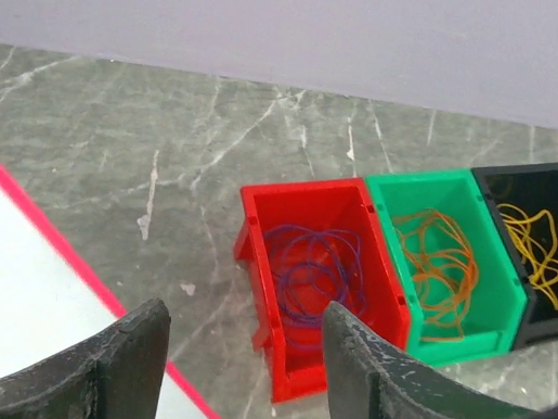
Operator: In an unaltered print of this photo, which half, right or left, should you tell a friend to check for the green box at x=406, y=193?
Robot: right
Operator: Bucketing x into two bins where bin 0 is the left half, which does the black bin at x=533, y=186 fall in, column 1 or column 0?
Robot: column 1
